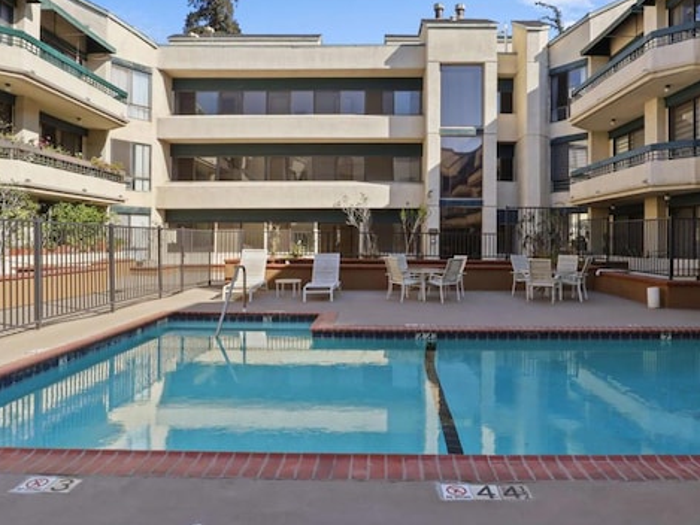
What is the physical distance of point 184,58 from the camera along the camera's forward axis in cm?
2631

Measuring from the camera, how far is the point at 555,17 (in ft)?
118

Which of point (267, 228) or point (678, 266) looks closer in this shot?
point (678, 266)

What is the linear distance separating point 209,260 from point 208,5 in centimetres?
3517

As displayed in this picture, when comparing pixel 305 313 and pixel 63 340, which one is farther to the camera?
pixel 305 313

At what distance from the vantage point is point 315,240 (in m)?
23.5

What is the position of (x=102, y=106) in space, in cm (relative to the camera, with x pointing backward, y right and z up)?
(-2179, -988, 625)

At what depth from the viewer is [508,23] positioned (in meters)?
29.6

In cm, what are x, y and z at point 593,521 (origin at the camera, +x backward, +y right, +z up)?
(-288, 130, -138)

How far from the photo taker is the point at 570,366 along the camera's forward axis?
7.97m

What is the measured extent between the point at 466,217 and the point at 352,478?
22451 mm

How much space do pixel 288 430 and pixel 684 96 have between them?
55.8 ft

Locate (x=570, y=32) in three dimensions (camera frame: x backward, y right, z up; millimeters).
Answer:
(-24045, 10085, 10530)

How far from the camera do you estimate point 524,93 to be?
2492 centimetres

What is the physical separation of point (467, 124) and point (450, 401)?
67.2ft

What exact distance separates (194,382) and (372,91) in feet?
73.2

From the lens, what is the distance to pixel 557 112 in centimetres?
2481

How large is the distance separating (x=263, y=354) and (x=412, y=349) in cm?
242

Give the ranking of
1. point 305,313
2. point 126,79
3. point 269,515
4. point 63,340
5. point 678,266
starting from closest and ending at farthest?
point 269,515
point 63,340
point 305,313
point 678,266
point 126,79

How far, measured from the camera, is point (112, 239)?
36.5 ft

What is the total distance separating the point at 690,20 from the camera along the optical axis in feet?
53.1

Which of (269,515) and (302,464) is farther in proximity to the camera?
(302,464)

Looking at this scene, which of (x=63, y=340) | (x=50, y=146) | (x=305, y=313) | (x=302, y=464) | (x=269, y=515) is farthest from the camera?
(x=50, y=146)
